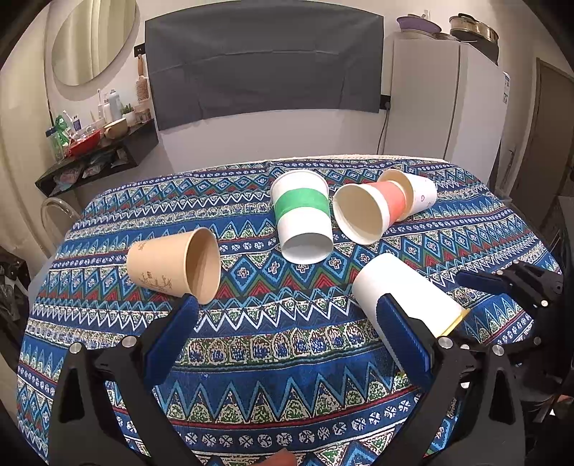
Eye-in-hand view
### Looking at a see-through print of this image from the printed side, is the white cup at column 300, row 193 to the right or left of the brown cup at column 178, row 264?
right

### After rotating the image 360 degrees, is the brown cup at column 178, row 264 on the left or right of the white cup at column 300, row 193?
left

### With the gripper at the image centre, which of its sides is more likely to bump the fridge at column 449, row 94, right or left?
right

